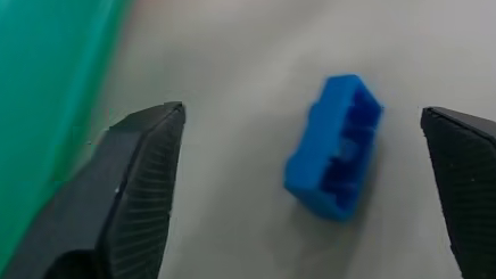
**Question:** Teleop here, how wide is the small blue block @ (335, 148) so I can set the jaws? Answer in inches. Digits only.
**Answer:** 0.7

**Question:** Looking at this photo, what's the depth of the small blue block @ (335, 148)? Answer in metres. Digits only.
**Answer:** 0.105

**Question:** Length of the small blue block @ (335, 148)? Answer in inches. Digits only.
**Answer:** 1.4

